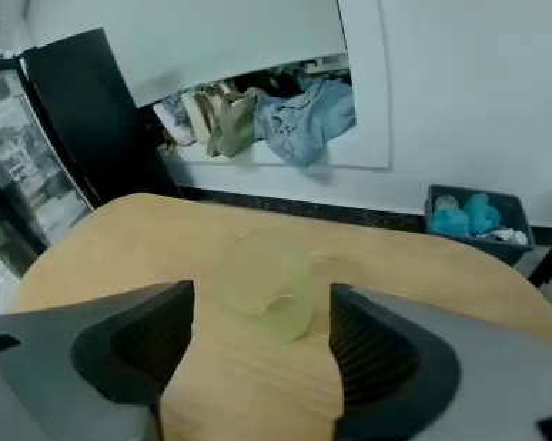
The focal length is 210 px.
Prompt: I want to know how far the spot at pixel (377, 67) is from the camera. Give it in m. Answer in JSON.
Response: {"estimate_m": 0.432}

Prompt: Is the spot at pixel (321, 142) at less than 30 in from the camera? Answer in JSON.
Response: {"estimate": true}

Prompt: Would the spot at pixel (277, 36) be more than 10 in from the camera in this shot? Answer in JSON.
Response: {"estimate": true}

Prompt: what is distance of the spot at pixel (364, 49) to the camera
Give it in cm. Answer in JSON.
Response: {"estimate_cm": 40.9}

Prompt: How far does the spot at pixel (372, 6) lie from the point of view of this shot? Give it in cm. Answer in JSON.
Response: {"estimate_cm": 32.5}

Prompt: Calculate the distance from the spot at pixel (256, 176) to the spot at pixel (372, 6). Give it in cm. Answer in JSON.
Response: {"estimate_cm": 72.5}

